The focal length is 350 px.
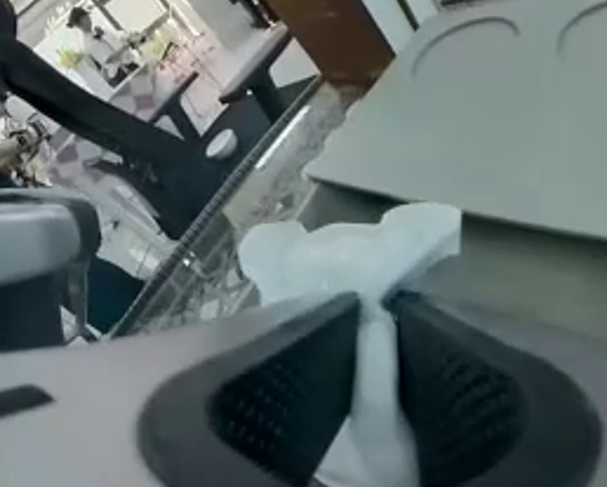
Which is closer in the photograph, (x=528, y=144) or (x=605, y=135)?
(x=605, y=135)

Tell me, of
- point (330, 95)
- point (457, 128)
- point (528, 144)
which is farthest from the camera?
point (330, 95)

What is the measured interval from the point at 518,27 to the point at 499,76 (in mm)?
50

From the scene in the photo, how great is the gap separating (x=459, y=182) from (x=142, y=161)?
0.91m

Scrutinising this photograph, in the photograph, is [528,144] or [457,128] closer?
[528,144]

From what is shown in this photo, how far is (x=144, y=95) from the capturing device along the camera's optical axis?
139.3 cm

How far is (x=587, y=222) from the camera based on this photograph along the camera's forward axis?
0.325 ft

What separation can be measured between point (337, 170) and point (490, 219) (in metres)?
0.10

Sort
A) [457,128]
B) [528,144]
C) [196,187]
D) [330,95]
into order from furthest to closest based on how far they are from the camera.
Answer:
1. [196,187]
2. [330,95]
3. [457,128]
4. [528,144]

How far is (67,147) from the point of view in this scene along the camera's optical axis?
1.29 metres

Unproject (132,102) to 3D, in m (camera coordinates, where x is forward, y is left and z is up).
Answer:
(1.384, 0.733, 0.536)

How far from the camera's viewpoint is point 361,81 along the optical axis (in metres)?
0.36

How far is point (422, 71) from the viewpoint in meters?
0.21

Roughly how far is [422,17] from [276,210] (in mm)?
239

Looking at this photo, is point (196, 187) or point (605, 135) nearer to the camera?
point (605, 135)

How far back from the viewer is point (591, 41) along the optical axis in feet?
0.40

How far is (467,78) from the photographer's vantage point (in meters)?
0.17

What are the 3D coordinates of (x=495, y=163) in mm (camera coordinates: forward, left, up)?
(137, -83, 31)

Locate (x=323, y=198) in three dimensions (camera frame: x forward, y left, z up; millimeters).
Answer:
(229, -12, 28)

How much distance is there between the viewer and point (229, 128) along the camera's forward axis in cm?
111.8

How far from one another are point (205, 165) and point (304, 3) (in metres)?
0.74

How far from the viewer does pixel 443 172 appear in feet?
0.51

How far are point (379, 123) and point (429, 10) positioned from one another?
184 mm
